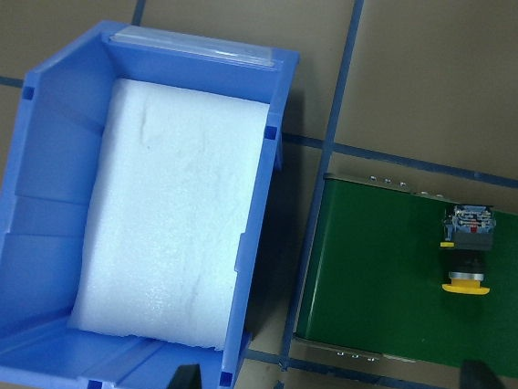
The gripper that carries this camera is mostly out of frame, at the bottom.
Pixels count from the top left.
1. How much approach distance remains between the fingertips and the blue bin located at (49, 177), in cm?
20.8 cm.
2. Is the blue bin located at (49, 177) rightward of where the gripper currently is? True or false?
False.
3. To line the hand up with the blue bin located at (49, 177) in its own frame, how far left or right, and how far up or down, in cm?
22.3 cm to the left / 7.1 cm up.
